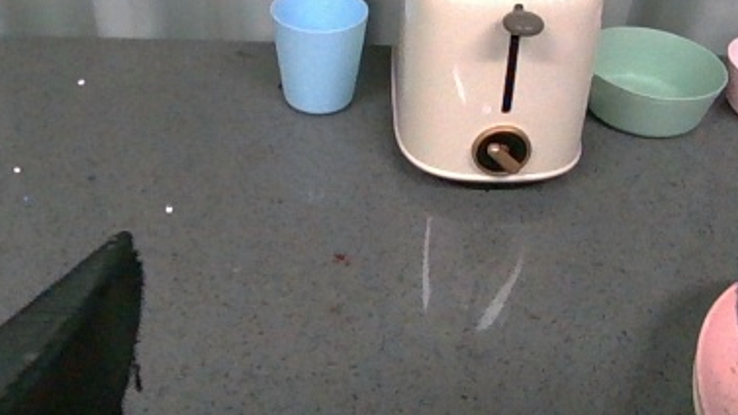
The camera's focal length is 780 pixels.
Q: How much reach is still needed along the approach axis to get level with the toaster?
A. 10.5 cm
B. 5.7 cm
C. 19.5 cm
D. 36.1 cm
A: D
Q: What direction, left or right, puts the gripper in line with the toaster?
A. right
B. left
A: A
